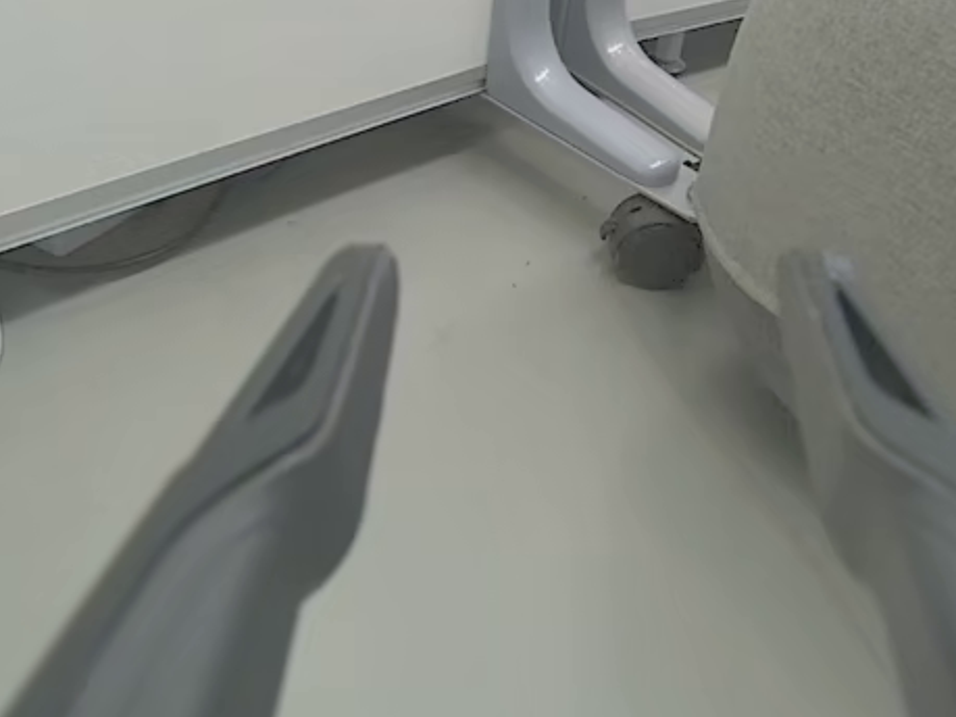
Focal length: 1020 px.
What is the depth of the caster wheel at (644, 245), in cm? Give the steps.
Actual size ~ 6.5 cm
Opposite edges: (604, 221), (692, 273)
Size in pixels = sqrt((692 - 604)**2 + (273 - 221)**2) = 102 px
Depth = focal length * actual size / size in pixels = 1020 * 6.5 / 102 = 65.0 cm
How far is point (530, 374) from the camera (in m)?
0.574
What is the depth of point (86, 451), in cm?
48.4
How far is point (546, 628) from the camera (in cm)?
45.0
